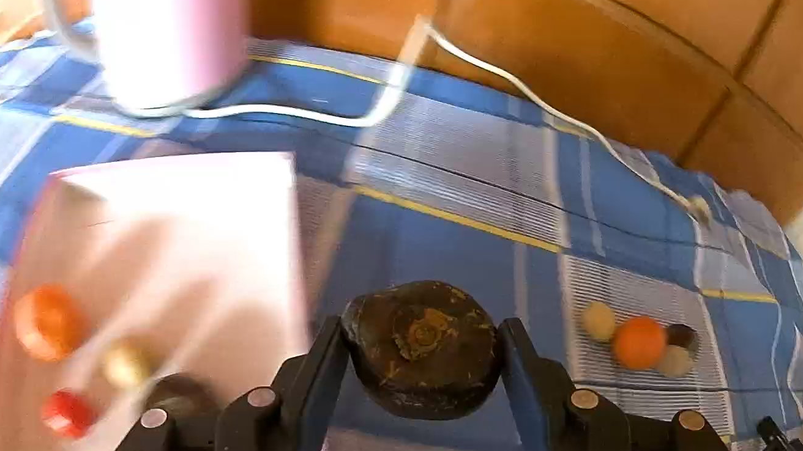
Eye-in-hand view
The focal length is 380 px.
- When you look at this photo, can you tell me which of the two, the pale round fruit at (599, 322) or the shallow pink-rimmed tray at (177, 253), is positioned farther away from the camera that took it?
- The pale round fruit
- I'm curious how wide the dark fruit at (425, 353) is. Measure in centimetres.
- 4.1 centimetres
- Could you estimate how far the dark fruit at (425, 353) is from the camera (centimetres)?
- 9.7 centimetres
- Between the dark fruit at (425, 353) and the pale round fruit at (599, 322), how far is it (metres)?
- 0.177 metres
